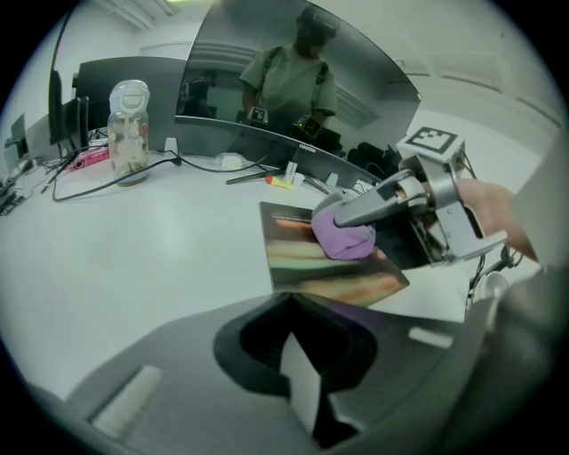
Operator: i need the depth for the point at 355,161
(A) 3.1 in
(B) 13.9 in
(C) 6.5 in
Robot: B
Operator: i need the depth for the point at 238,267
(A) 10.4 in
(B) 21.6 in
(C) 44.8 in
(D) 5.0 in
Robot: D
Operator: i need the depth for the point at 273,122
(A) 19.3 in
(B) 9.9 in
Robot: B
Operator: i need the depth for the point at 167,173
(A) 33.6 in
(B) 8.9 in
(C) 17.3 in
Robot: B
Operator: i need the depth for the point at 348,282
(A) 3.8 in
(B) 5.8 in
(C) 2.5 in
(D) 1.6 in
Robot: B
